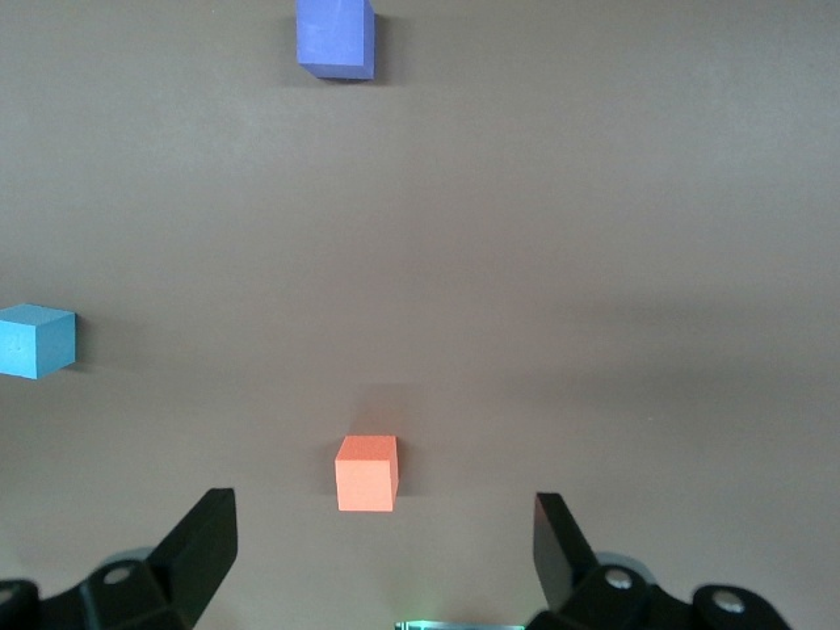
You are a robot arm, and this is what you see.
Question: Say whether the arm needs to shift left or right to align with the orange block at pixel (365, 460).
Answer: left

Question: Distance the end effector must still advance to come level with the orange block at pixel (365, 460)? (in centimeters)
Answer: 37.9 cm

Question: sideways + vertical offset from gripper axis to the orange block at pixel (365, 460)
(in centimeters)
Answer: 4.9 cm to the left, 14.2 cm down

